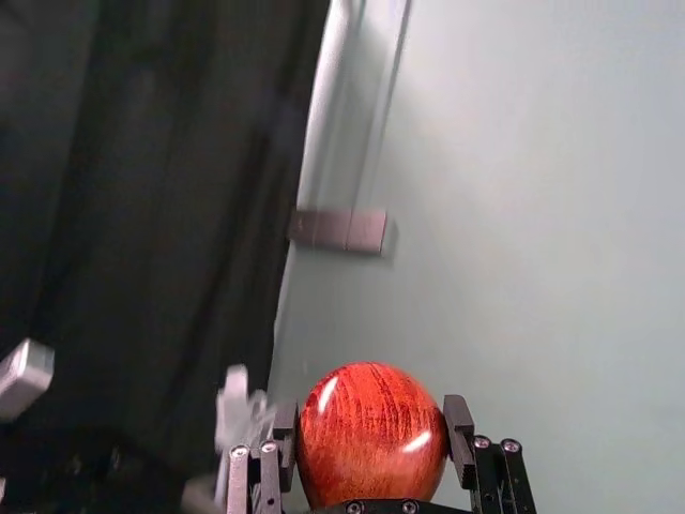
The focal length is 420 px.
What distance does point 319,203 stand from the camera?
3.425ft

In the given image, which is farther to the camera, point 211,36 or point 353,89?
point 353,89

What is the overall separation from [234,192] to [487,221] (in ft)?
1.819

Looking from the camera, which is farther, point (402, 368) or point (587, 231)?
point (402, 368)

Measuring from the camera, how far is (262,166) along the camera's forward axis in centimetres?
100.5

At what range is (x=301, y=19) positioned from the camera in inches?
41.30

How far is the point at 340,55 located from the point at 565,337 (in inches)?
34.14

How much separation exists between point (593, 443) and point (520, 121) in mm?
595

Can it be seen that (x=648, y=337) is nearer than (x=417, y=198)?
Yes

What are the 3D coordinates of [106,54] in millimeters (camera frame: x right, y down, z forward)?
(-418, -363, 743)

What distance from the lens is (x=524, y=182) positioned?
0.806 meters

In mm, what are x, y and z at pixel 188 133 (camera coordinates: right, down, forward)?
(-318, -260, 874)

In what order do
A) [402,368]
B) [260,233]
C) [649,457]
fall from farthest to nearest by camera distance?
[260,233]
[402,368]
[649,457]

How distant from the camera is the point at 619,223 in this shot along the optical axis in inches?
28.22

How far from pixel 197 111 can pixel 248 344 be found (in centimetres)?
52.9

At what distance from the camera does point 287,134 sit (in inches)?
41.34

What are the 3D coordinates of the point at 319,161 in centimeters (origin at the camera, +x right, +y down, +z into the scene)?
(-5.7, -24.8, 108.1)

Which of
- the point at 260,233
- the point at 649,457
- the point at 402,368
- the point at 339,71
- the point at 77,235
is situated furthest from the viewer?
the point at 339,71

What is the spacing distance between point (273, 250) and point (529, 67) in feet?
2.216

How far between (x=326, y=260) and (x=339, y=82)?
471mm

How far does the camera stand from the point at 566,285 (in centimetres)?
74.3

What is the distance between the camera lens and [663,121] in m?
0.706

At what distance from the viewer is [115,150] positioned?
0.783 meters
